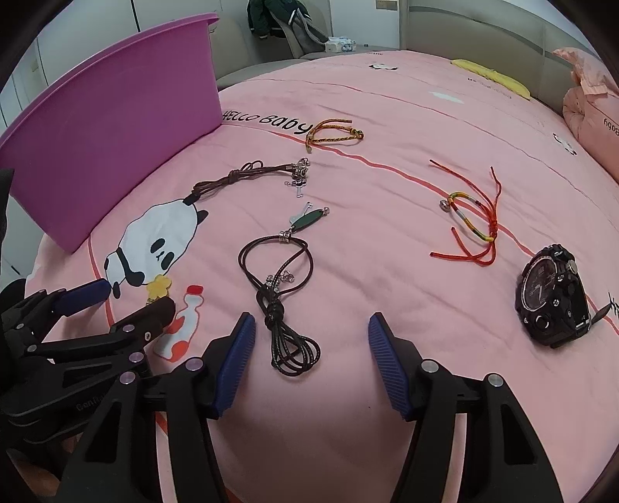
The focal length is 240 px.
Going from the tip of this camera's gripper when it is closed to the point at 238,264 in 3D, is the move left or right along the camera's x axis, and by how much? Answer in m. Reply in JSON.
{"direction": "left", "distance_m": 0.046}

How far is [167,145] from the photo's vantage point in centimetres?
23.9

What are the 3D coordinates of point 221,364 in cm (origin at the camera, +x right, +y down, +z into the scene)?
(-3.3, 3.7, 7.7)

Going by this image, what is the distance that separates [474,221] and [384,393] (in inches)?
5.52

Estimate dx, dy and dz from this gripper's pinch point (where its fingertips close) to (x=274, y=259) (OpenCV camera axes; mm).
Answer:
(-23, -39, 13)

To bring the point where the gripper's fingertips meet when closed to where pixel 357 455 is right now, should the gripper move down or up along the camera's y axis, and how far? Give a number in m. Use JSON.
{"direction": "down", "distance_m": 0.047}

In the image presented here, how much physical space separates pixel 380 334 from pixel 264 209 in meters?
0.120

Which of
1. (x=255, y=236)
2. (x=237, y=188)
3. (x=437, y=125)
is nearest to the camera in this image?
(x=255, y=236)

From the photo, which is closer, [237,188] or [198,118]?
[237,188]

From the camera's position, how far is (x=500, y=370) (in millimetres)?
88

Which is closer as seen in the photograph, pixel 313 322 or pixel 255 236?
pixel 313 322

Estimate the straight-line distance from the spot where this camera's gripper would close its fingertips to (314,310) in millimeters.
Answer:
15

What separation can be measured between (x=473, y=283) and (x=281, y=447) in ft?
0.452

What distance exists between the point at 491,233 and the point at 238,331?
182mm

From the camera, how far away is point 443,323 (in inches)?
4.29

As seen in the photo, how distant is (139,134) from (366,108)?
30.3 cm

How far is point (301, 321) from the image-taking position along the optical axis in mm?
118

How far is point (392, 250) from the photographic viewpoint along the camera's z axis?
13.9cm

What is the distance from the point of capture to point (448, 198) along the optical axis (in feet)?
0.531

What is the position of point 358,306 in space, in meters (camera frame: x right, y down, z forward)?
(0.024, 0.022, 0.120)

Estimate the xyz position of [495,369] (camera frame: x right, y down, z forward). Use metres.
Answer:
(0.098, 0.056, 0.089)

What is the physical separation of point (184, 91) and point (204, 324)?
288 mm

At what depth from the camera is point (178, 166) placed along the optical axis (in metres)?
0.234

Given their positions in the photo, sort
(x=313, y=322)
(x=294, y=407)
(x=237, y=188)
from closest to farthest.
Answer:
1. (x=294, y=407)
2. (x=313, y=322)
3. (x=237, y=188)

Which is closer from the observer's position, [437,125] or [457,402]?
[457,402]

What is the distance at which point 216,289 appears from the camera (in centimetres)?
13.3

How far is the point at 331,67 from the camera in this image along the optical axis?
1.642 feet
